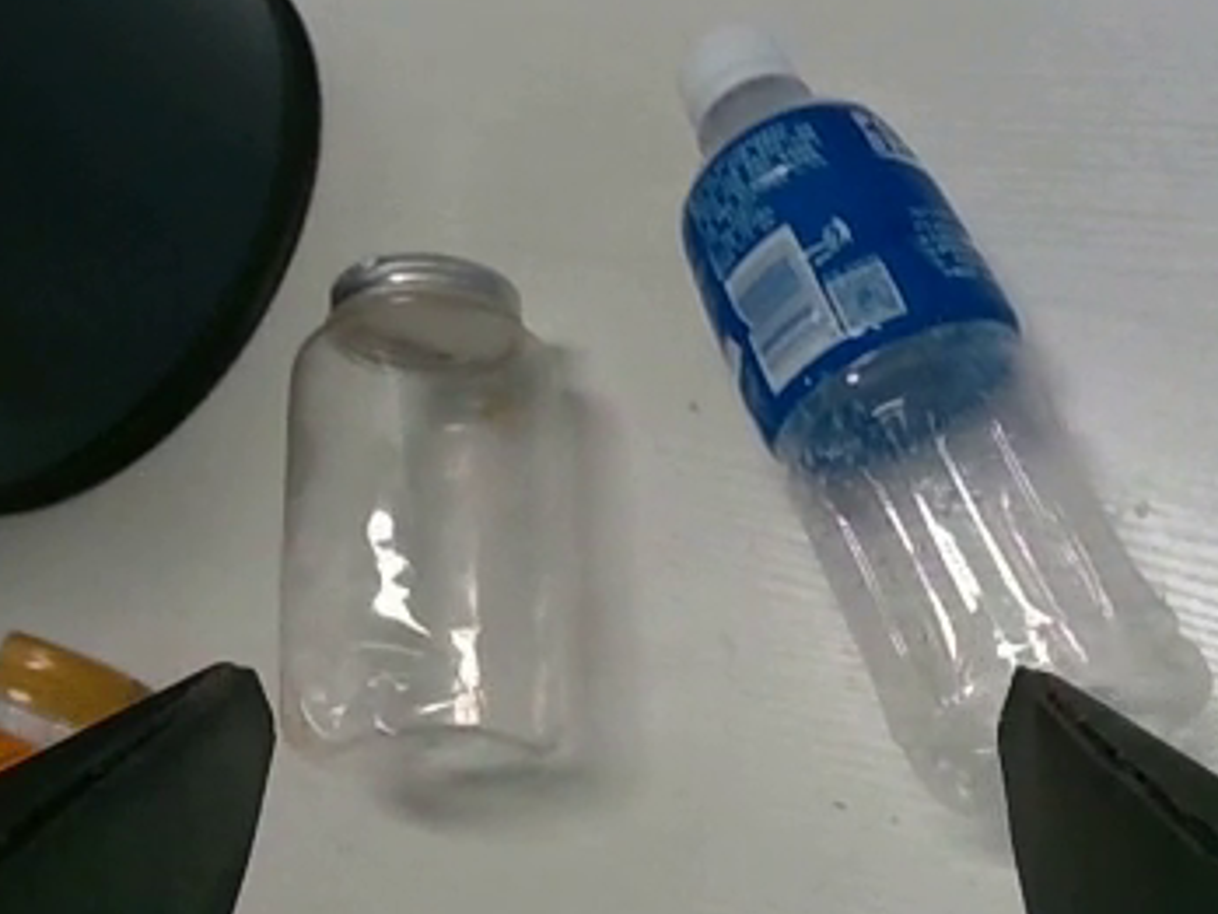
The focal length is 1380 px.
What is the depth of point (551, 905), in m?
0.359
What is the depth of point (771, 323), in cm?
31.1
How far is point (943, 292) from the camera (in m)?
0.302
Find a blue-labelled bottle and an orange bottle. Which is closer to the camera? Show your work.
Blue-labelled bottle: at (887, 376), depth ≈ 29.7 cm
Orange bottle: at (47, 691), depth ≈ 39.8 cm
Depths: 29.7 < 39.8
Answer: blue-labelled bottle
